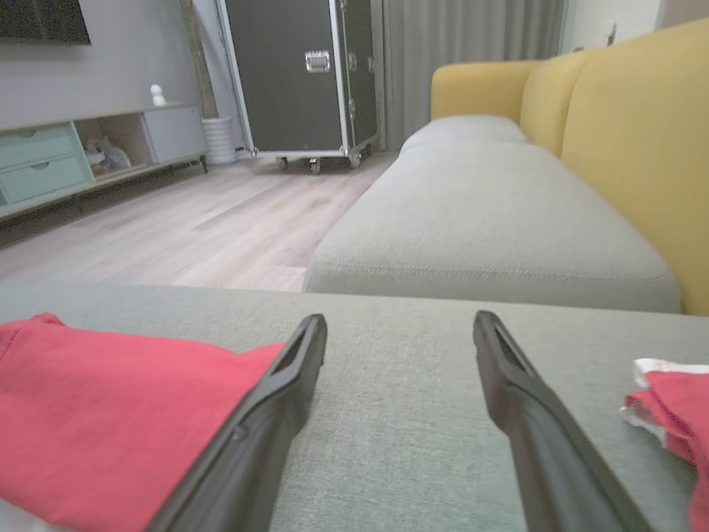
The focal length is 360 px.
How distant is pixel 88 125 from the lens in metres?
2.417

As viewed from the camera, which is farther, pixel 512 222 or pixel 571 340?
pixel 512 222

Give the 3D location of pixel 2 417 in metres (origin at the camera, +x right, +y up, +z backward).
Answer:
(-0.191, -0.082, -0.203)

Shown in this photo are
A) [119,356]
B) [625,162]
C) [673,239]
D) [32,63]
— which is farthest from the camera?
[32,63]

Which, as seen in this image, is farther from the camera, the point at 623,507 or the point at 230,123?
the point at 230,123

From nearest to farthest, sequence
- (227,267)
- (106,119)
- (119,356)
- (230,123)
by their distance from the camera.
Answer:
(119,356) → (227,267) → (106,119) → (230,123)

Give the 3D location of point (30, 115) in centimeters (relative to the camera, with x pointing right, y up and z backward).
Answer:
(-173.2, 80.3, -212.9)

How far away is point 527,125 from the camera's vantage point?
1951 millimetres

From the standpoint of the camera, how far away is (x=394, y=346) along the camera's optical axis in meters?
0.284

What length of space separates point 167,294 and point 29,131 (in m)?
2.001

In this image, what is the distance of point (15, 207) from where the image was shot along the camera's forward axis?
5.805 feet

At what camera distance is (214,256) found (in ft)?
4.869

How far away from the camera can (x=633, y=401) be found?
186 mm

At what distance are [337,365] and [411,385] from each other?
59 mm

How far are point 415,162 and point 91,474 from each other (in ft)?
3.281

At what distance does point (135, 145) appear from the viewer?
2.487 metres

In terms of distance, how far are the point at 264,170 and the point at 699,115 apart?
9.039 ft

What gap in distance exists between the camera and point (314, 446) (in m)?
0.202

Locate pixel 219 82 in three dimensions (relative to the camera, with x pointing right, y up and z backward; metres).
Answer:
(-1.180, 1.617, -3.467)

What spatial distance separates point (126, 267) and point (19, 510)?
143.9 centimetres

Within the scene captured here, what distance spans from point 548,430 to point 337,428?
0.556 feet

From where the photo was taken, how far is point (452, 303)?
0.370 meters

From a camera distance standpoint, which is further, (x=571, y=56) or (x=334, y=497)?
(x=571, y=56)
